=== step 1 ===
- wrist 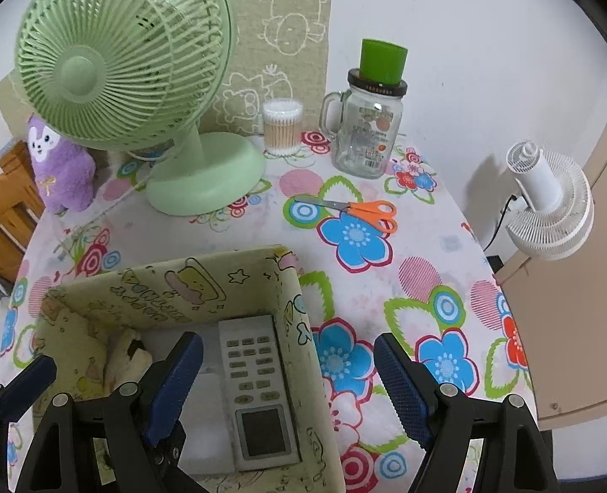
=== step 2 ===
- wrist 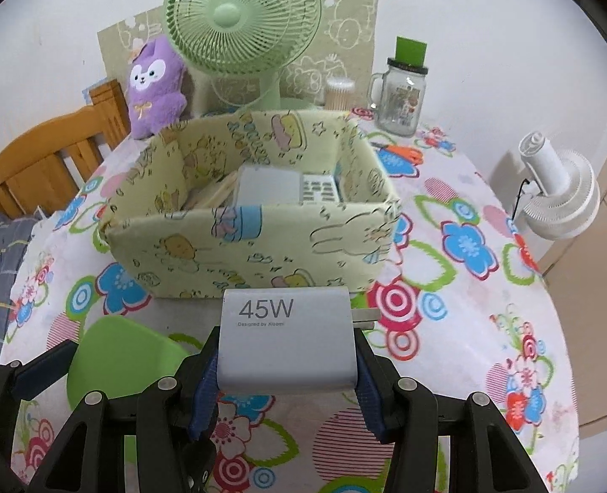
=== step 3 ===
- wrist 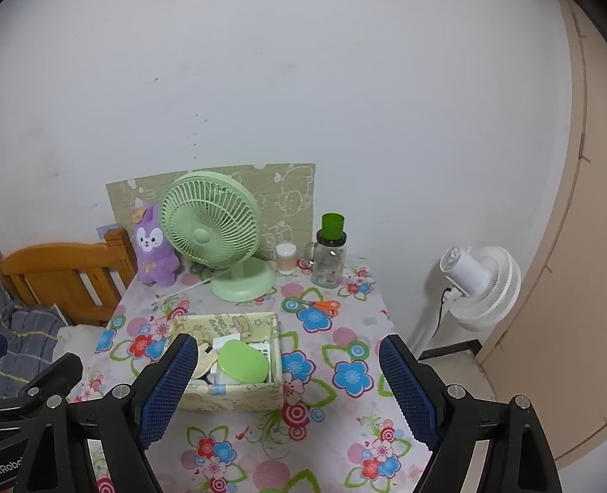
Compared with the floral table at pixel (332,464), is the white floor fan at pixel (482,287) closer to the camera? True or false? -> false
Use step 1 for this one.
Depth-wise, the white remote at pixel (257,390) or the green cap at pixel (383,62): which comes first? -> the white remote
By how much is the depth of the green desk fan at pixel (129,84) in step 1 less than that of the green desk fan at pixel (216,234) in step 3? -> 0.335 metres
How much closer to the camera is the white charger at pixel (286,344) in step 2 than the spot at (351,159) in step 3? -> 0.543 metres
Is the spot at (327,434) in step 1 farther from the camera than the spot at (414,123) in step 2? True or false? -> false
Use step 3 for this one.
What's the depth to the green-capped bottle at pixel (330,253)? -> 0.604 metres
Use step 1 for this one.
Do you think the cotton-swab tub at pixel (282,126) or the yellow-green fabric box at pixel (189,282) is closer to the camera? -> the yellow-green fabric box
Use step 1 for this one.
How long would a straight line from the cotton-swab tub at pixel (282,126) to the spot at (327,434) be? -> 0.341 metres
